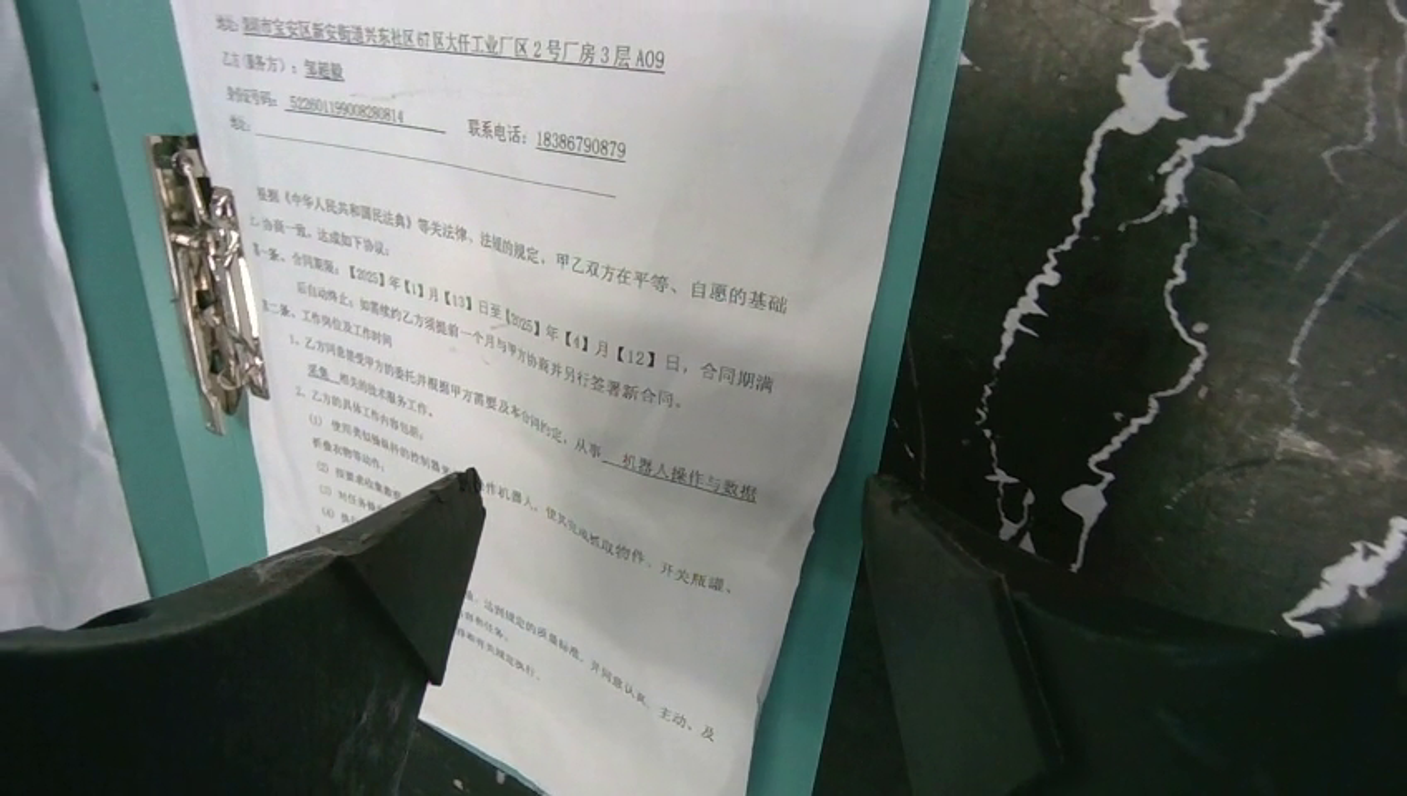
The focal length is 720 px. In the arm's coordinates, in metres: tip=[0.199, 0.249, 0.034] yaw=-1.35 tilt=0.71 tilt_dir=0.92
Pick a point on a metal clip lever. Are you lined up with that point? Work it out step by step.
Metal clip lever: at (213, 282)
Going straight down, the gripper lands at: (709, 457)
Offset right in the image ≈ -0.182 m
Offset up in the image ≈ 0.025 m
Image right, in the arm's axes = (cos(yaw), sin(yaw)) = (cos(-1.35), sin(-1.35)) = (0.219, -0.976)
Image up, in the arm's axes = (-sin(yaw), cos(yaw)) = (0.976, 0.219)
Move = offset right * image right + offset up * image up = -0.182 * (0.219, -0.976) + 0.025 * (0.976, 0.219) = (-0.015, 0.183) m
Target = tip + move = (0.199, 0.249) + (-0.015, 0.183) = (0.184, 0.432) m
Length of the move = sqrt((-0.015)^2 + 0.183^2) = 0.184 m
Lined up (within 0.02 m)? 0.184 >= 0.02, so no
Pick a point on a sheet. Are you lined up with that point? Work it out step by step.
Sheet: at (564, 189)
Going straight down, the gripper lands at: (709, 457)
Offset right in the image ≈ -0.036 m
Offset up in the image ≈ 0.058 m
Image right, in the arm's axes = (cos(yaw), sin(yaw)) = (cos(-1.35), sin(-1.35)) = (0.219, -0.976)
Image up, in the arm's axes = (-sin(yaw), cos(yaw)) = (0.976, 0.219)
Move = offset right * image right + offset up * image up = -0.036 * (0.219, -0.976) + 0.058 * (0.976, 0.219) = (0.049, 0.048) m
Target = tip + move = (0.199, 0.249) + (0.049, 0.048) = (0.248, 0.297) m
Length of the move = sqrt(0.049^2 + 0.048^2) = 0.069 m
Lined up (within 0.02 m)? 0.069 >= 0.02, so no
